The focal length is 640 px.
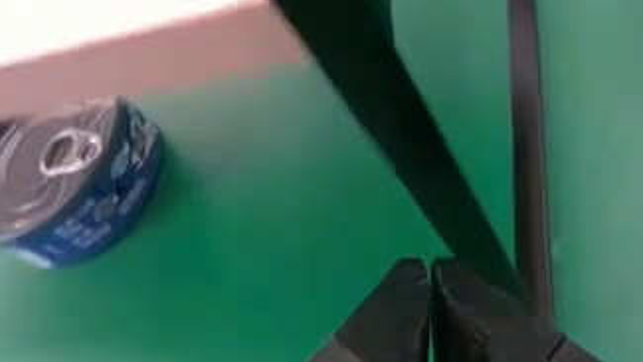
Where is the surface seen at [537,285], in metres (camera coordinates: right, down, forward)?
(0.065, 0.032, 0.189)

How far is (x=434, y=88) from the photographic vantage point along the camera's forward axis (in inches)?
9.69

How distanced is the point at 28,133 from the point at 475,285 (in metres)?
0.253

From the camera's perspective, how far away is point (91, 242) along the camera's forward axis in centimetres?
27.2

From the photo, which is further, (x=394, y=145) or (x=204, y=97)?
(x=204, y=97)

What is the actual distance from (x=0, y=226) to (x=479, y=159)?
19.1cm

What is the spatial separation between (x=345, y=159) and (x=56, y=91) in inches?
6.01

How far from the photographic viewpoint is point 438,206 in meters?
0.107

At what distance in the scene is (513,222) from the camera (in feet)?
0.672

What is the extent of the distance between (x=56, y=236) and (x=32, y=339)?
45mm

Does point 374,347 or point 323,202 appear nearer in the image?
point 374,347

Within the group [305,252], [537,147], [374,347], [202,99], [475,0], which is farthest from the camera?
[202,99]

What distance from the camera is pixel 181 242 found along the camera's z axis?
26.4cm

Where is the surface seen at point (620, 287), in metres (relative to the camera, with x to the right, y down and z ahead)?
(0.087, 0.031, 0.180)

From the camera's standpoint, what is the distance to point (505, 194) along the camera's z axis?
211mm

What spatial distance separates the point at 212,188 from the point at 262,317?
66 mm

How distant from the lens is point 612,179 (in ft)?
0.647

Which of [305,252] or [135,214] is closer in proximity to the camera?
[305,252]

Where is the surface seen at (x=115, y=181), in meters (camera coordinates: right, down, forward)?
(-0.083, 0.000, 0.267)

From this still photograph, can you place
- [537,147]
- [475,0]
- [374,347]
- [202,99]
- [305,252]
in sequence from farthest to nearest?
[202,99] > [475,0] > [305,252] > [537,147] > [374,347]

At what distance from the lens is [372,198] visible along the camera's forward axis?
23.4cm

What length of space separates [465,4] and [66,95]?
0.194 metres

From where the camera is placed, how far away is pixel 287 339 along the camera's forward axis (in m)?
0.221
